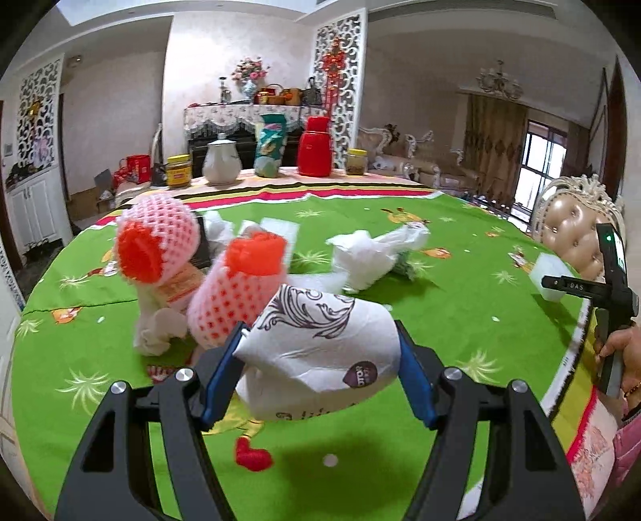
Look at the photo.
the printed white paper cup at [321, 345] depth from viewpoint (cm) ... 9.4
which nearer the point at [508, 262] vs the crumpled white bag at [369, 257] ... crumpled white bag at [369, 257]
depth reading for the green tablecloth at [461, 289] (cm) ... 31.1
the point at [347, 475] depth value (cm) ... 11.8
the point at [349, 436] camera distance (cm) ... 14.5
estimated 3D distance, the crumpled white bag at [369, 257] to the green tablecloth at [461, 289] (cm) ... 15.4
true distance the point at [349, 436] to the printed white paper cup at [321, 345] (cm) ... 10.8
